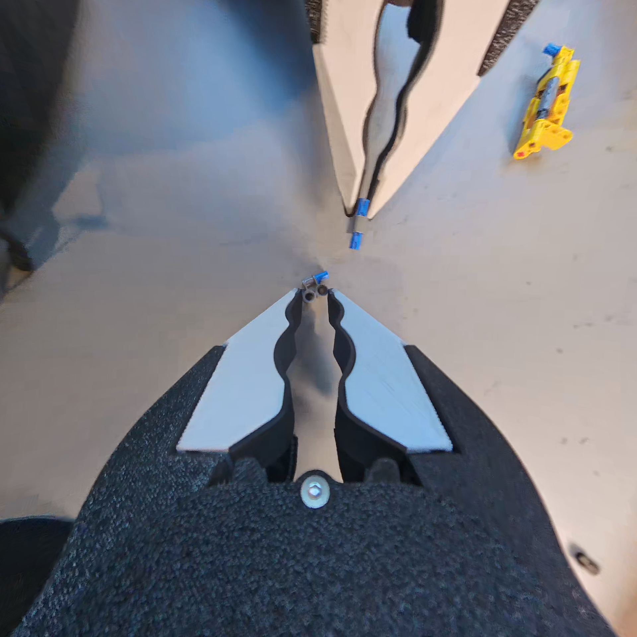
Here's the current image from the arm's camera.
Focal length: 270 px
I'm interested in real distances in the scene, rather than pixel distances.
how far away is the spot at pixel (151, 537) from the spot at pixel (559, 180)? Estimated: 26.5 cm.
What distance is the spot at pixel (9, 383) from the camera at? About 14.5 cm from the camera.
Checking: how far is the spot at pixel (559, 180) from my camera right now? 17.9 cm.
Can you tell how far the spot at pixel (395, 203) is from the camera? The depth is 17.0 cm.
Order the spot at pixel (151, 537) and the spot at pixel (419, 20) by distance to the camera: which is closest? Pretty sure it's the spot at pixel (151, 537).
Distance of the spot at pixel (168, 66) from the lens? About 16.6 cm.
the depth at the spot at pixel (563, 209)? It's about 17.7 cm away.
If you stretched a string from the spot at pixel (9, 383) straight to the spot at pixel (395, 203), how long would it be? Around 24.3 cm.
